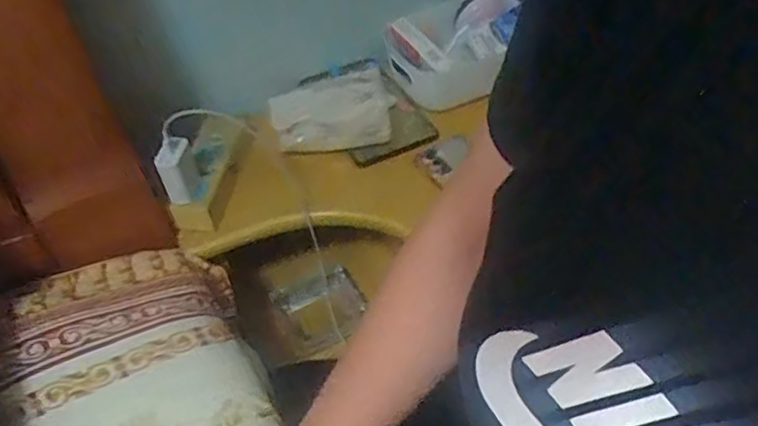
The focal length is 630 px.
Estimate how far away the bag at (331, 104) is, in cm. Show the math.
Opposite edges: (270, 123), (396, 98)
Real size ~ 16.2 cm
Apparent size = sqrt((396 - 270)**2 + (123 - 98)**2) = 128 px
Depth = focal length * real size / apparent size = 630 * 16.2 / 128 = 79.7 cm
